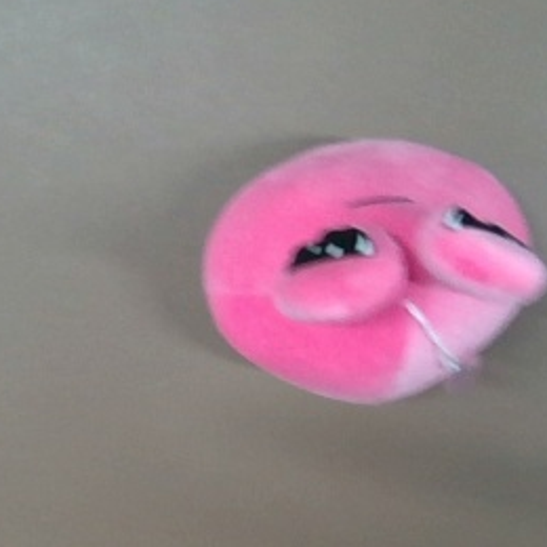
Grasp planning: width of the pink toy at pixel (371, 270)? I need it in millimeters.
I'd say 186 mm.
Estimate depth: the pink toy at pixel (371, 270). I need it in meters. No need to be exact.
I'd estimate 0.37 m.
